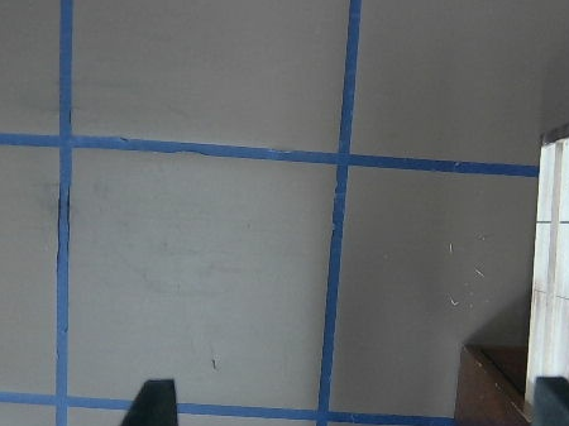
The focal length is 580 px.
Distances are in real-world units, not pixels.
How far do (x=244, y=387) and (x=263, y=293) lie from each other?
0.088m

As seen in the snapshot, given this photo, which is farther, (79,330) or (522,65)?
(79,330)

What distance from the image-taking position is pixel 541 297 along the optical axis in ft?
1.351

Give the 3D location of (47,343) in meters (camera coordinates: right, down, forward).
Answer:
(-0.212, 0.117, 0.532)

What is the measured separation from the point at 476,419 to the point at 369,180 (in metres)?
0.221

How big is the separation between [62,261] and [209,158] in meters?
0.159

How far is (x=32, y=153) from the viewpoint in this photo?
518 millimetres

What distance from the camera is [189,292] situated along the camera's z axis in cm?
52.4

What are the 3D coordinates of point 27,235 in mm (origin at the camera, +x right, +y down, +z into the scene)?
(-226, 20, 524)

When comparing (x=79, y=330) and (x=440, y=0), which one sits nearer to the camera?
(x=440, y=0)

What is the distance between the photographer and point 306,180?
512 mm

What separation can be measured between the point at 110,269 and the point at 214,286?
93mm

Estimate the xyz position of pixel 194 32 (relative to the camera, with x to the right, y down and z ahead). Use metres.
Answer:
(-0.077, -0.154, 0.505)

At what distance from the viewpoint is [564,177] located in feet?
1.276

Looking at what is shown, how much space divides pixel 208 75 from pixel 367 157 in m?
0.155

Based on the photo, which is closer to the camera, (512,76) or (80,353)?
(512,76)

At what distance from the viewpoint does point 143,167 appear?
516 millimetres

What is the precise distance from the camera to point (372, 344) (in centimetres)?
52.2

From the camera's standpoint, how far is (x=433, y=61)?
0.499 m

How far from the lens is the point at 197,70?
0.507 m

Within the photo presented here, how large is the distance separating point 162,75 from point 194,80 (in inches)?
1.08
